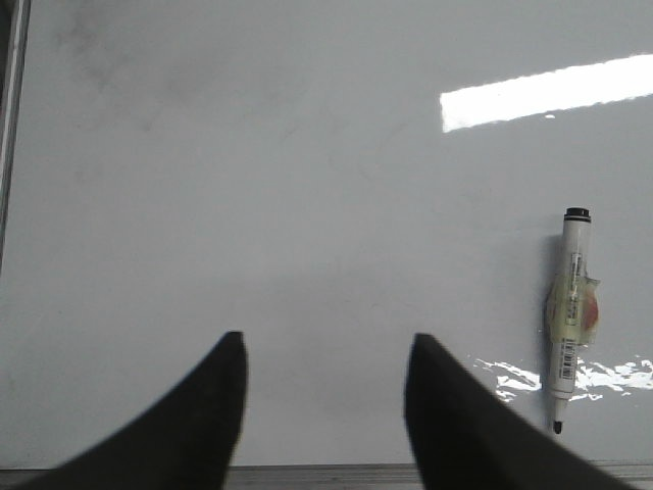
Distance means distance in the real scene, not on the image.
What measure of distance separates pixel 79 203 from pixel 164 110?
102mm

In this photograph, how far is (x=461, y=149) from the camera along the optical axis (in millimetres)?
362

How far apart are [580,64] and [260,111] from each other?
9.22 inches

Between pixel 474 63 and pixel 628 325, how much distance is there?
0.674 ft

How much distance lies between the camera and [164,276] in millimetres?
385

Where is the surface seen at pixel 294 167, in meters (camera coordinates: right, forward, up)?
(-0.025, 0.382, 0.043)

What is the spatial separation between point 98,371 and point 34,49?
280 mm

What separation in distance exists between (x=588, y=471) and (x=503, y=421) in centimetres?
1.8

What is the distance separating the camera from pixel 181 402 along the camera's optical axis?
0.294ft

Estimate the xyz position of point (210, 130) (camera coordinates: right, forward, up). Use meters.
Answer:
(-0.092, 0.399, 0.075)

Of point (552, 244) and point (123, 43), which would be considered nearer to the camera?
point (552, 244)

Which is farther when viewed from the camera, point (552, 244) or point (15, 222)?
point (15, 222)

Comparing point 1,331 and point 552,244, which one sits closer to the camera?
point 552,244

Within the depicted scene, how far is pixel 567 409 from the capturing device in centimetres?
31.9

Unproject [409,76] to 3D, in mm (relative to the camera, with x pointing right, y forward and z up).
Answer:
(62, 379, 112)

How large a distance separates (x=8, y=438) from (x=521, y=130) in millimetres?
441

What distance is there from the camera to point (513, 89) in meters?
0.36

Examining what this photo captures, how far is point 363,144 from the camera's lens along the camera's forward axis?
376 millimetres

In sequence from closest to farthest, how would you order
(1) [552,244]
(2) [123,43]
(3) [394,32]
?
(1) [552,244], (3) [394,32], (2) [123,43]

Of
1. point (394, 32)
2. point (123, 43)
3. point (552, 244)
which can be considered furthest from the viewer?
point (123, 43)

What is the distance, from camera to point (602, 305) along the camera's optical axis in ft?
1.07

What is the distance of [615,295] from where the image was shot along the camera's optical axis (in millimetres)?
326

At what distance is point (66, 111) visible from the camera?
0.43 meters
